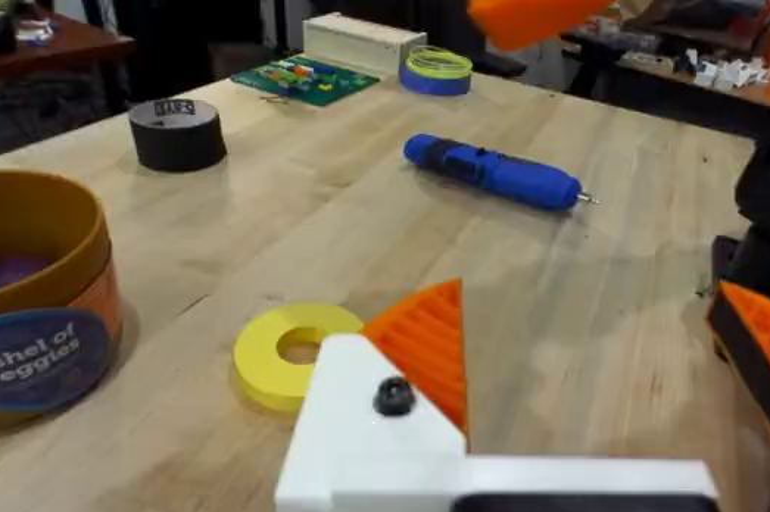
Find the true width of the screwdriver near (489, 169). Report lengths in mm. About 45 mm.
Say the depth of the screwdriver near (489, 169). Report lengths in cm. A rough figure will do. The camera is 59 cm from the screwdriver near (489, 169).
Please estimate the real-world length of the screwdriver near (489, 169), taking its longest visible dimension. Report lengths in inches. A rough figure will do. It's about 9 in long.
